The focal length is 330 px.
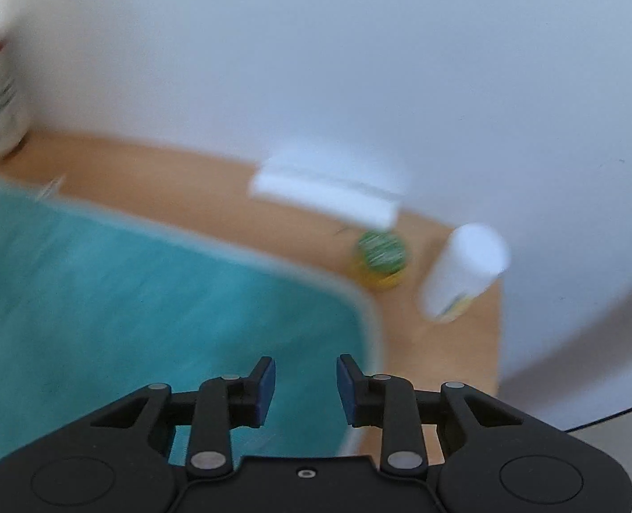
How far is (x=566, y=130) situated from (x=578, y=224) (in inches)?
3.82

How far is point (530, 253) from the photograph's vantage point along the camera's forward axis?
0.906ft

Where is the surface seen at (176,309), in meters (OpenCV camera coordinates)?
(-0.097, 0.036, 0.216)

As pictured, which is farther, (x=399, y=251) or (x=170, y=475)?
(x=399, y=251)

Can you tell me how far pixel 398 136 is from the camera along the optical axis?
0.240 m

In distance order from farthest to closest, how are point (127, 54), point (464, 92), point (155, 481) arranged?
point (127, 54) > point (464, 92) > point (155, 481)

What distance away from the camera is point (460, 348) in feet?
0.770

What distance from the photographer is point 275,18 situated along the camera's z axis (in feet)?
0.618

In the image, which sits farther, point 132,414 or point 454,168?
point 454,168

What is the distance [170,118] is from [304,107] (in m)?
0.136

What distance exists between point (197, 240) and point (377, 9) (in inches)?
8.43

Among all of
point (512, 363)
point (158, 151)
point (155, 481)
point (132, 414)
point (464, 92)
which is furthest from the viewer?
point (512, 363)

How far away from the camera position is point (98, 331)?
0.641 feet

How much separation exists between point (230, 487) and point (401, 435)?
0.037 metres

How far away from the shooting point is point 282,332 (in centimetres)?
21.7

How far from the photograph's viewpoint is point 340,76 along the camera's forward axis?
0.214 m

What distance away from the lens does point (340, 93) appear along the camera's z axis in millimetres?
225

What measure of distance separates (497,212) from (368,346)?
0.164 m

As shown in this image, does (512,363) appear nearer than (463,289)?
No

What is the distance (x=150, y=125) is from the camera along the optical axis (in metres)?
0.293

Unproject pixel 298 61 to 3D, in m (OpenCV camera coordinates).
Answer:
(-0.011, -0.142, 0.213)

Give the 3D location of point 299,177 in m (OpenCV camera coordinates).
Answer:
(-0.014, -0.071, 0.297)

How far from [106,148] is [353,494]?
413 mm
